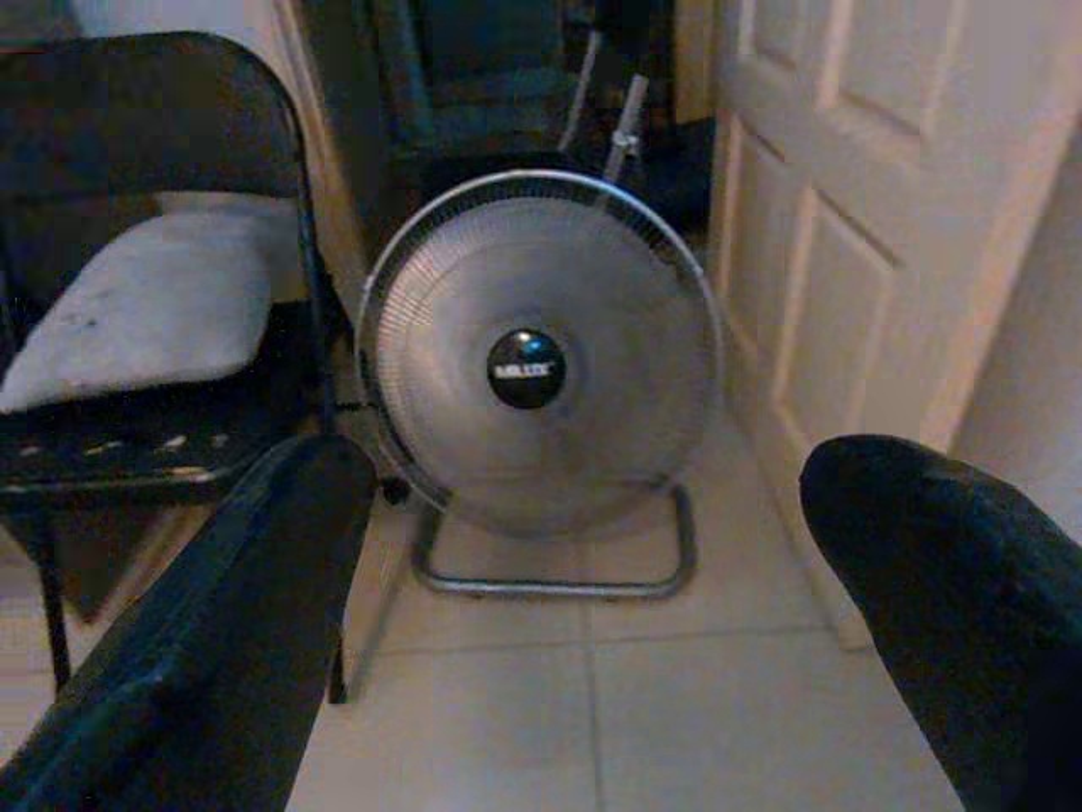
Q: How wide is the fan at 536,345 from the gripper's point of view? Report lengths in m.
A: approximately 0.43 m
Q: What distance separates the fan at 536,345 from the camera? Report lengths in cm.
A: approximately 76 cm
